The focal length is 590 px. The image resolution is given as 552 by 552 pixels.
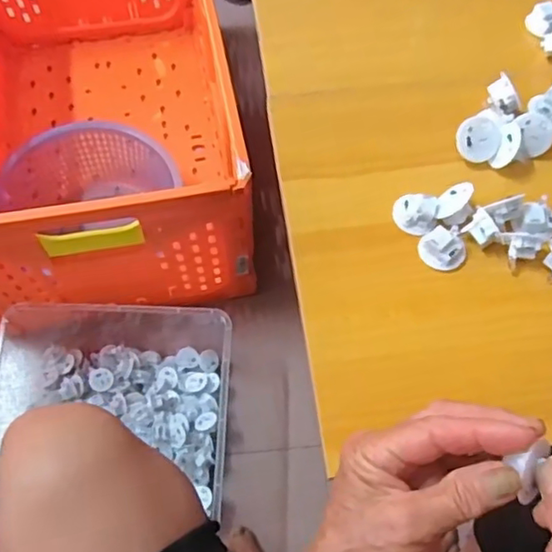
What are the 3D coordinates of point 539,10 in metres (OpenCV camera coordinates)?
(0.223, -0.223, 0.515)

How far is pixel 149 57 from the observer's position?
1.170 metres

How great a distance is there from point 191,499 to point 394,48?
0.410 m

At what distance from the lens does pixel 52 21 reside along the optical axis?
3.781 ft

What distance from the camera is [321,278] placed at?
1.347ft

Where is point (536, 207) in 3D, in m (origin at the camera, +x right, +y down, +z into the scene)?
(0.186, -0.048, 0.424)

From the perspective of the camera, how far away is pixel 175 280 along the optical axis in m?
0.860

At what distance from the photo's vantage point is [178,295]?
34.82 inches

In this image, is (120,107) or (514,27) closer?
(514,27)

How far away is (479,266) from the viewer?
1.380ft

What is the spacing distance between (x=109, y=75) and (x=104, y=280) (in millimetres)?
501

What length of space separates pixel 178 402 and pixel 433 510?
59.3cm

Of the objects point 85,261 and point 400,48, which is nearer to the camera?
point 400,48

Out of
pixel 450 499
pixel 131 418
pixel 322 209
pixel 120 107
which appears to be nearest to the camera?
pixel 450 499

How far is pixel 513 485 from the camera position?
0.264 meters

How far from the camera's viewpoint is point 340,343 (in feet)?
1.292

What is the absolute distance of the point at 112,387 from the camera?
827 millimetres

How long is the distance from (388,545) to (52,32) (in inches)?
46.06

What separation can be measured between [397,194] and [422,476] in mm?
220

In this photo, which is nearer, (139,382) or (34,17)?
(139,382)

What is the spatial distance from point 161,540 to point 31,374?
54.6 centimetres

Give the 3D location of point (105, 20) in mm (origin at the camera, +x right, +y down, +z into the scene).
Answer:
(-320, -477, 1171)

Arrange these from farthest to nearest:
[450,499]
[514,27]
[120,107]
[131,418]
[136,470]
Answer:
[120,107], [131,418], [514,27], [136,470], [450,499]
